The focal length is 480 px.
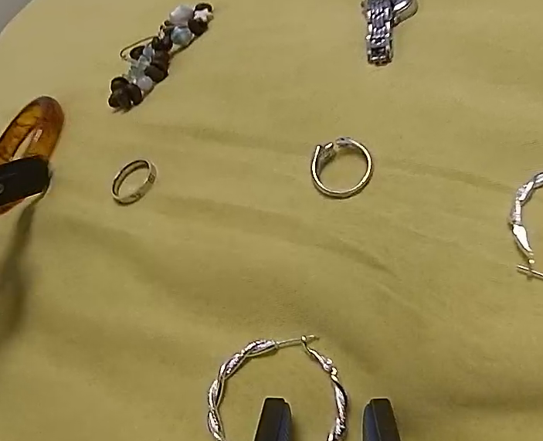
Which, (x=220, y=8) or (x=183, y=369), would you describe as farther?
(x=220, y=8)

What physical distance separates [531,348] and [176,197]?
0.415 ft

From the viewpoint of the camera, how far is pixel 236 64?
20.5 cm

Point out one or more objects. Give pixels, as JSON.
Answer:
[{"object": "twisted silver hoop earring", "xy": [340, 398]}]

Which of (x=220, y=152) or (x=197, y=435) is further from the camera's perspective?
(x=220, y=152)

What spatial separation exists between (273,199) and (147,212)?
0.170 ft

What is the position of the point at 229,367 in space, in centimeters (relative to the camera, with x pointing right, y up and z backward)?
(-1.2, -3.9, -12.4)

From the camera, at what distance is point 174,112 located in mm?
204

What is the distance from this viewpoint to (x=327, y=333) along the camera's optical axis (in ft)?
0.386

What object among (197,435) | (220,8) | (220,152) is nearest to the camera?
(197,435)

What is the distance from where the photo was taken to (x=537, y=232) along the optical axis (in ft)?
0.353

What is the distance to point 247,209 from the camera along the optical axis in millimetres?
152

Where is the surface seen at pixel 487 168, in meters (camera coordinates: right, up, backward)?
(0.060, 0.016, -0.124)

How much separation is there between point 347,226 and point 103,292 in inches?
3.51

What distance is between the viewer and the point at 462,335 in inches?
4.01

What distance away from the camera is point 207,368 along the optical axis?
0.127 meters

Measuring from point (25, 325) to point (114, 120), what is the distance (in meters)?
0.106

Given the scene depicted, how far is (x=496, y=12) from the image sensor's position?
16.0cm
